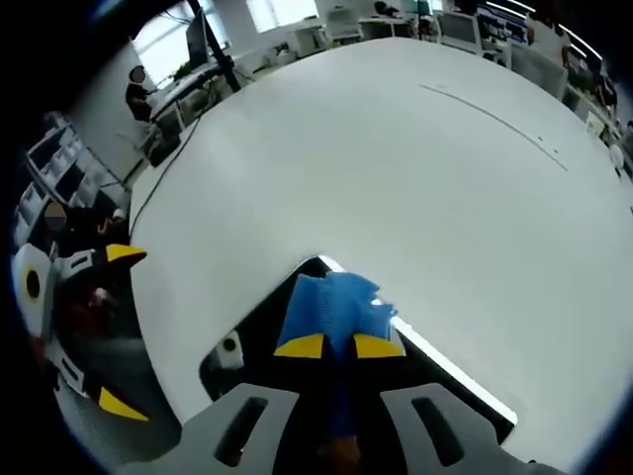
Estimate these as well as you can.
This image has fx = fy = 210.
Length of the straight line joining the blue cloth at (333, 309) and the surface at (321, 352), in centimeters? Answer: 3.0cm.
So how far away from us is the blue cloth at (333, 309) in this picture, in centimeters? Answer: 11.1cm.
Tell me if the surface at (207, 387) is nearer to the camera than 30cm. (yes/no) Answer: Yes.
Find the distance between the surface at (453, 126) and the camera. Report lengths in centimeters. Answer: 21.3cm.
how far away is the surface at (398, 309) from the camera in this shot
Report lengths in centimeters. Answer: 13.7cm.
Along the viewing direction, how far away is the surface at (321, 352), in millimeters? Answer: 86mm.
